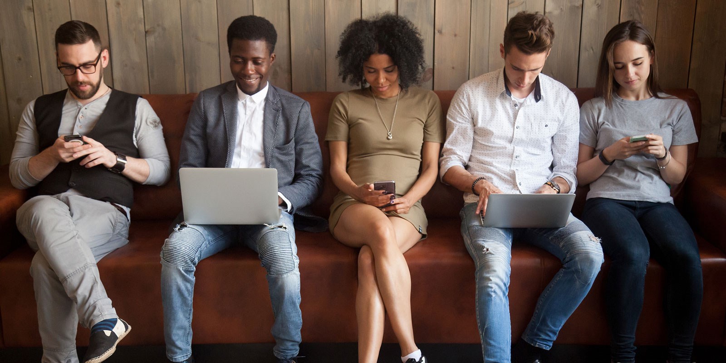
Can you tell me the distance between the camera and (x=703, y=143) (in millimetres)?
2377

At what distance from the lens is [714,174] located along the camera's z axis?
6.61ft

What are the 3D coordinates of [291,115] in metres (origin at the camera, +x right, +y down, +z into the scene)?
(-0.26, -0.24, 2.01)

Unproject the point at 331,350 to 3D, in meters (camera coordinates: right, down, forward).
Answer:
(-0.10, 0.56, 1.84)

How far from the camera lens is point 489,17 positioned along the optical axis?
90.4 inches

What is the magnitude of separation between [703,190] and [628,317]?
591mm

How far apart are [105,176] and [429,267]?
3.81 feet

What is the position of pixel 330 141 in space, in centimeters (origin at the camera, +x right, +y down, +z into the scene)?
(-12, -15, 205)

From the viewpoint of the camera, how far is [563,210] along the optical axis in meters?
1.67

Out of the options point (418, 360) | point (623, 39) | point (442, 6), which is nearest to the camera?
point (418, 360)

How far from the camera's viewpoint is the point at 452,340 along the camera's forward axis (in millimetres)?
1789

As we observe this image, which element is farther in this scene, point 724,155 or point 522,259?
point 724,155

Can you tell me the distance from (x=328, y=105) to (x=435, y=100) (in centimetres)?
42

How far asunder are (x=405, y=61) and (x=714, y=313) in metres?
1.29

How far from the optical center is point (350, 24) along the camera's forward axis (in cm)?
214

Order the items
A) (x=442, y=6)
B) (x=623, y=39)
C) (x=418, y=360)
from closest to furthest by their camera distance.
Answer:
(x=418, y=360)
(x=623, y=39)
(x=442, y=6)

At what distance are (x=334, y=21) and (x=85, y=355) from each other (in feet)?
4.99

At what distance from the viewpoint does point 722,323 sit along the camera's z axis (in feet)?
5.71

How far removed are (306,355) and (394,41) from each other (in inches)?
44.1

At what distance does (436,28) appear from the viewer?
2307 millimetres

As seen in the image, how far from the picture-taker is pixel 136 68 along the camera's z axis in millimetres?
2375

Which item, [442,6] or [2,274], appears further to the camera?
[442,6]

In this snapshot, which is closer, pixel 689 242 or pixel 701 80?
pixel 689 242
